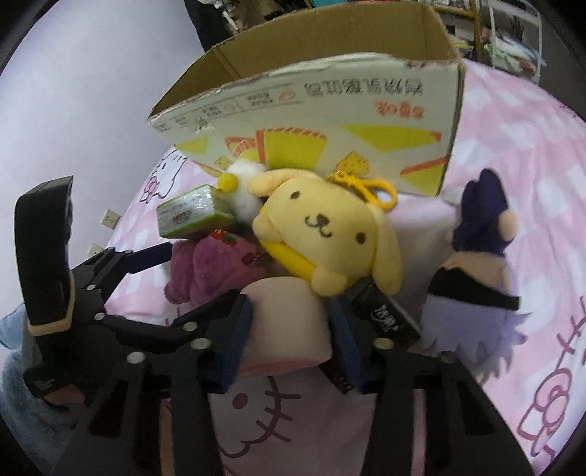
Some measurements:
> Distance, the yellow dog plush at pixel (322, 234) to the pink toast plush at pixel (289, 322)? Report lengths in mm.
51
> Distance, the spot at pixel (214, 284) to the spot at pixel (293, 111)? Report lengths in mm.
120
> Distance, the spot at pixel (260, 321) to the spot at pixel (393, 101)? Report lengths in mm.
125
> Distance, the spot at pixel (255, 103) to the spot at pixel (435, 315)? Report lengths in mm.
151
> From where this photo was taken, how far away is the pink toast plush at pixel (289, 322)? Report lengths in mm.
107
> Depth estimate for the yellow dog plush at pixel (322, 234), please. Report lengths in mm.
125
> Relative to the spot at pixel (435, 315), how far back does the spot at pixel (214, 284) sit? Report lengths in mm.
53
> Is the spot at pixel (393, 101) in front of the spot at pixel (389, 312), as seen from the camera? Reply YES or NO.
YES
